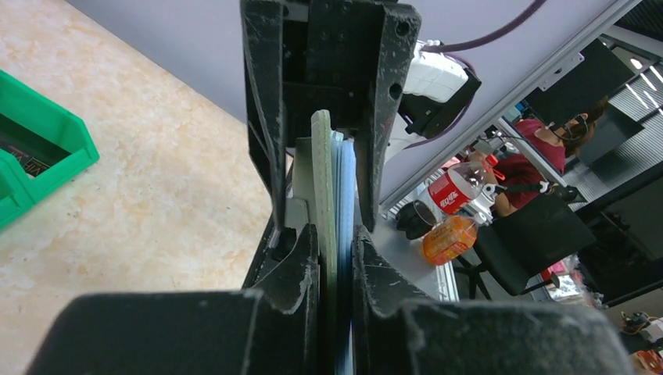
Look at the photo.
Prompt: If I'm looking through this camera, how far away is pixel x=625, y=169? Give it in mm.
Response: 4177 mm

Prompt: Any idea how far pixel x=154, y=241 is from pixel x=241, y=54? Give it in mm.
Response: 523 mm

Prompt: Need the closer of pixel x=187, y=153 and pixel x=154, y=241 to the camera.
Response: Pixel x=154, y=241

